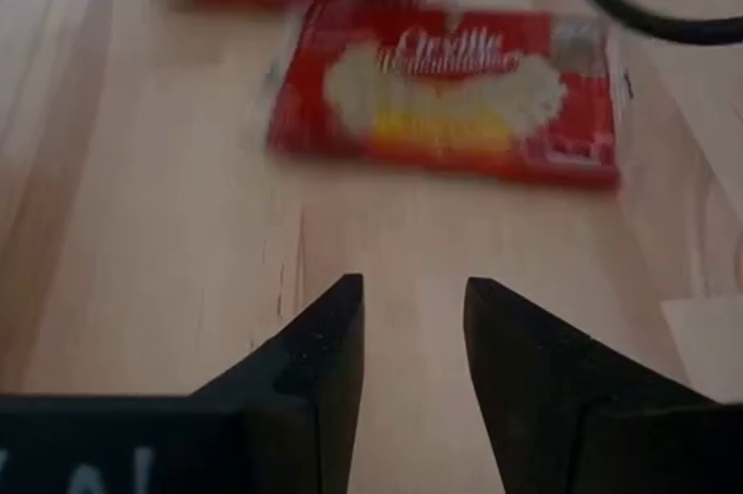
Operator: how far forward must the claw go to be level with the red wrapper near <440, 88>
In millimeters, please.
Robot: Around 163 millimeters forward.
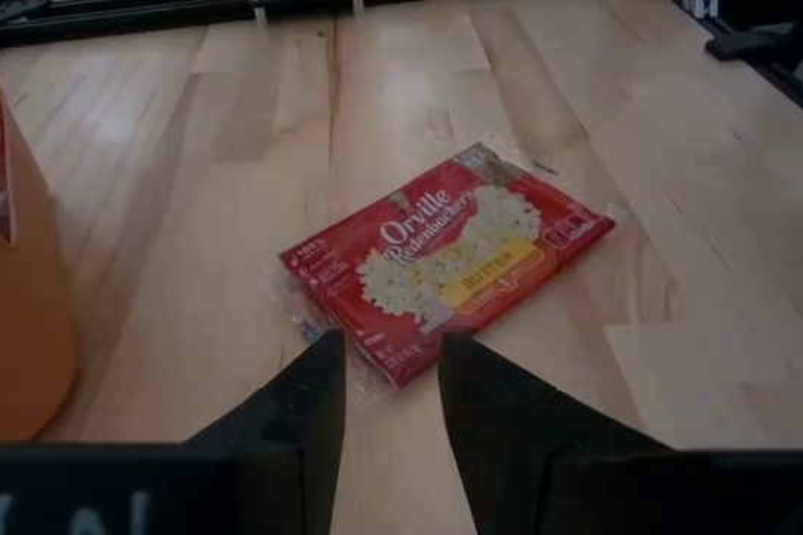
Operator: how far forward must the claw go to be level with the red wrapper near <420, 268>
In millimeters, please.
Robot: Around 150 millimeters forward.
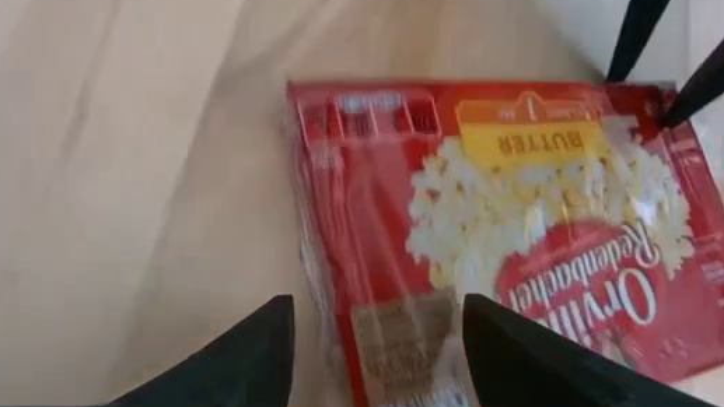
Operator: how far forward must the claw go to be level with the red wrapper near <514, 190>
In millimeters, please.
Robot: Around 32 millimeters forward.
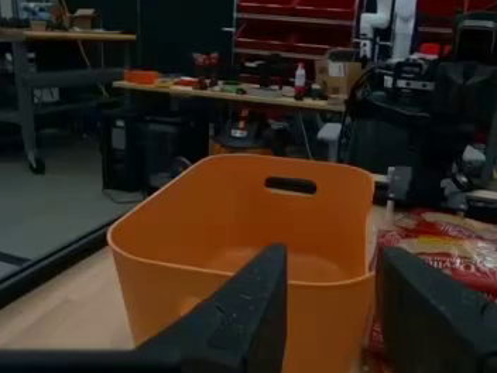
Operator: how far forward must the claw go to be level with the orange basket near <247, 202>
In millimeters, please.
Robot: Around 392 millimeters forward.
